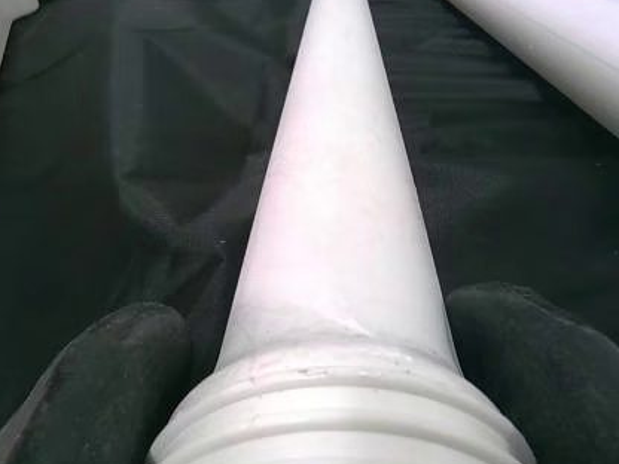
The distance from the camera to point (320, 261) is 9.2 cm.
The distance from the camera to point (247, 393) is 6.4 cm.
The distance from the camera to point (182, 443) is 6.3 cm.
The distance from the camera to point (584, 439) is 6.4 cm.
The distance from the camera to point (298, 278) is 8.9 cm.
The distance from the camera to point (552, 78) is 20.3 cm.
